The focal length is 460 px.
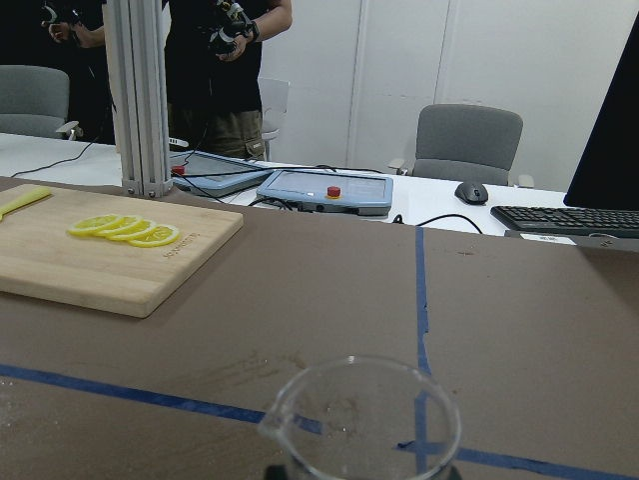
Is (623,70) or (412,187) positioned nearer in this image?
(623,70)

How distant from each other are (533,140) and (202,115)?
170.3 cm

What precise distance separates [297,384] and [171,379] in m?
0.132

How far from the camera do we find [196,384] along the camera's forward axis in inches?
12.87

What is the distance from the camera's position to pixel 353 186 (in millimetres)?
1076

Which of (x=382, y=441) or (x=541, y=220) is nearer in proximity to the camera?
(x=382, y=441)

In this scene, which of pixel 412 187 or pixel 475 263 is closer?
pixel 475 263

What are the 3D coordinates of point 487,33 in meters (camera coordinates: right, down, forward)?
(0.807, -0.990, 2.228)

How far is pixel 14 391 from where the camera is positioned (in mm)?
309

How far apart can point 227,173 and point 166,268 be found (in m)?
0.662

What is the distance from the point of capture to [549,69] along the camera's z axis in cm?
225.2

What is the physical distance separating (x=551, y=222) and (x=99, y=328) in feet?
2.909

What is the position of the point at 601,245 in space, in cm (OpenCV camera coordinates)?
(44.1, 1.1, 72.4)

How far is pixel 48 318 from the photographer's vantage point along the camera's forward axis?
38.8 centimetres

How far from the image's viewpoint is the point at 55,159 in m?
1.231

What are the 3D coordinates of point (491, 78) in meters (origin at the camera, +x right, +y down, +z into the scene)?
(0.852, -0.797, 2.301)

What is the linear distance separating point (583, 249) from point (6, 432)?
0.644 meters

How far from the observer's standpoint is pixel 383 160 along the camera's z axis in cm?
252.9

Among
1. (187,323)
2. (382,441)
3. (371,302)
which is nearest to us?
(382,441)

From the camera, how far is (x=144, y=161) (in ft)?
2.141

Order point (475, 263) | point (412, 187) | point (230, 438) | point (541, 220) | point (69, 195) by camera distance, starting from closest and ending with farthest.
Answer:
point (230, 438) < point (475, 263) < point (69, 195) < point (541, 220) < point (412, 187)

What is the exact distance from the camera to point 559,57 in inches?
87.71

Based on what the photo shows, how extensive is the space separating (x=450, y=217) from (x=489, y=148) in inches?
45.10
